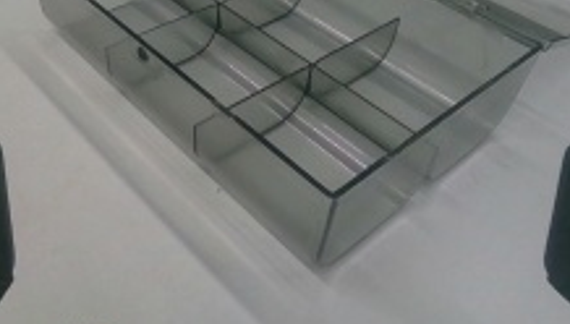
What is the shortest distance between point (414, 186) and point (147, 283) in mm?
100

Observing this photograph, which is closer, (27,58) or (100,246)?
(100,246)

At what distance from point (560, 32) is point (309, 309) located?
0.729 feet

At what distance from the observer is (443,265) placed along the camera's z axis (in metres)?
0.205

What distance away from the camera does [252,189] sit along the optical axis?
0.635 feet

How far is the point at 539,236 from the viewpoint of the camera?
220 mm

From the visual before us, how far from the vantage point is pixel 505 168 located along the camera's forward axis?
243mm

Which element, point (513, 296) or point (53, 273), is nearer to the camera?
point (53, 273)

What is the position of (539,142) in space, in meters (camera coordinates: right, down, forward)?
(0.108, -0.009, 0.258)

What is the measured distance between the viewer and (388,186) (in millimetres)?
188

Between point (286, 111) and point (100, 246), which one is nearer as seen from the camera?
point (100, 246)

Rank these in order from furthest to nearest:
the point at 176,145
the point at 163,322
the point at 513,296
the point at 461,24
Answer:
1. the point at 461,24
2. the point at 176,145
3. the point at 513,296
4. the point at 163,322

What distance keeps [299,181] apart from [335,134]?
74 millimetres

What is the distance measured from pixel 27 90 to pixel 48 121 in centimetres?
2.4

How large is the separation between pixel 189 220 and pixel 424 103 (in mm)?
121

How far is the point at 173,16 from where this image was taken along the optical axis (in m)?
0.287

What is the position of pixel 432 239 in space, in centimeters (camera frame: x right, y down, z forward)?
(5.2, 2.7, 21.2)

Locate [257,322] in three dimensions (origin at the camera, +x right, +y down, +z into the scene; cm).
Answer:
(-0.9, 5.0, 18.0)

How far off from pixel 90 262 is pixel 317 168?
0.092 meters

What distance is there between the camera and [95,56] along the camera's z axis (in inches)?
9.49

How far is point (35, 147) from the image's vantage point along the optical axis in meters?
0.215

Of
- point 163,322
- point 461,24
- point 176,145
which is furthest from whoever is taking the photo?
point 461,24

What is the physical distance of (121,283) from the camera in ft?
0.595
